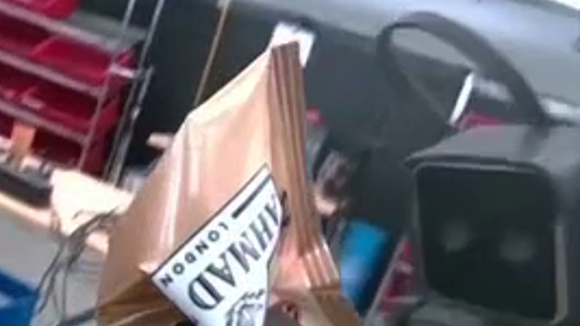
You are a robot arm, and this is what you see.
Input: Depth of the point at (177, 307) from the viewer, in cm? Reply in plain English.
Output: Looking through the camera, the point at (177, 307) is about 9.2 cm away.
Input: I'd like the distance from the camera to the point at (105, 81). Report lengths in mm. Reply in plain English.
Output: The point at (105, 81) lies at roughly 4819 mm from the camera.
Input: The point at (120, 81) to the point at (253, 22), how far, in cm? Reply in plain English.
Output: Taking depth into account, the point at (120, 81) and the point at (253, 22) are 102.3 cm apart.
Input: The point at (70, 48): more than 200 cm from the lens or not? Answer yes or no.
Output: Yes.
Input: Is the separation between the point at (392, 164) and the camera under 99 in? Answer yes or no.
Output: No.
